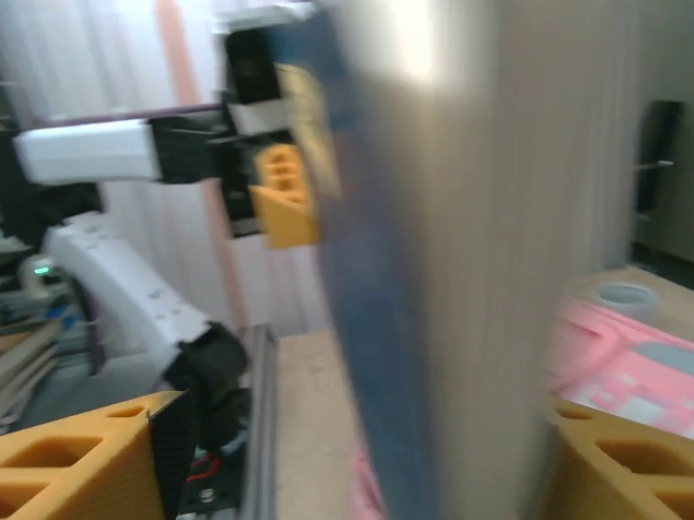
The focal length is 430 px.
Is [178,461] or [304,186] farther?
[304,186]

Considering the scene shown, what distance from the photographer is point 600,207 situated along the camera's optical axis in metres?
0.843

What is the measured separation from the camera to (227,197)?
262 millimetres

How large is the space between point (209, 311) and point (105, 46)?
47.6 centimetres

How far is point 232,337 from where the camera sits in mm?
506

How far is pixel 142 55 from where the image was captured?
0.673m

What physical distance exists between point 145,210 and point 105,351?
10.66 inches

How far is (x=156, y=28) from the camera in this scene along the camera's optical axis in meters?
0.665

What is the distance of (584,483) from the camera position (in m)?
0.064

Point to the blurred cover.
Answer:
[371, 270]

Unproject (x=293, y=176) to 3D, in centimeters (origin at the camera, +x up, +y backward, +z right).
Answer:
(4.2, -21.8, -2.7)

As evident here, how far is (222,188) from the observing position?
10.21 inches

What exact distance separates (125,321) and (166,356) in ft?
0.221

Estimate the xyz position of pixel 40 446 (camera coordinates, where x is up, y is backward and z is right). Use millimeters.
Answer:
(-30, -70, -50)

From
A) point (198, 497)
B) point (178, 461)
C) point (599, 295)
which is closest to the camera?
point (178, 461)

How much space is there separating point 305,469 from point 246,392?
17.7 centimetres

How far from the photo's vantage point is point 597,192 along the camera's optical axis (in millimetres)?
835

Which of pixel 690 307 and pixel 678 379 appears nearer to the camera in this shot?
pixel 678 379
